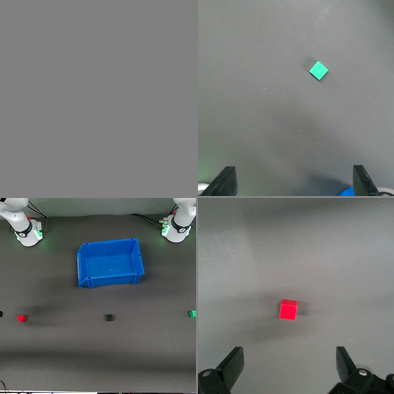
Query: Relative to my fingertips, how far to the side is the green cube @ <319, 71>?
1: left by 0.038 m
2: right by 0.038 m
Result: 2
Query: I'd like to know the vertical offset, gripper frame, from my fingers' line to the green cube @ <319, 71>.
1: down by 0.115 m
2: up by 0.115 m
Result: 2
Query: How much more forward travel do the fingers need to be level with the green cube @ <319, 71>?
1: 0.370 m
2: 0.241 m
3: 0.157 m
Result: 1
